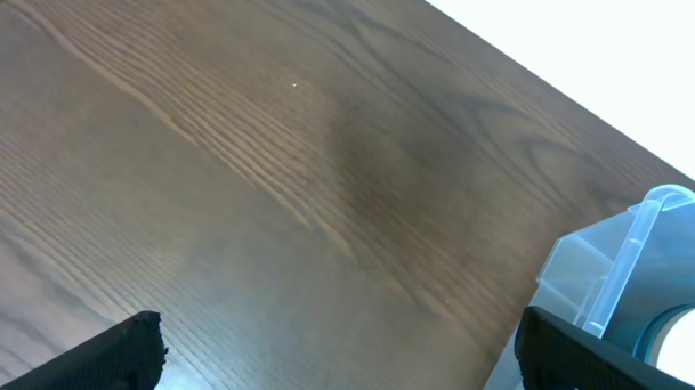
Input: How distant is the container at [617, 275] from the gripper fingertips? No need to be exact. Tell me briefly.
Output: 298 mm in a straight line.
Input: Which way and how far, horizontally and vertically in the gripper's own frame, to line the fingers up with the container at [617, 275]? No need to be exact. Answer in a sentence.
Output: It's 225 mm right and 109 mm down in the gripper's frame.
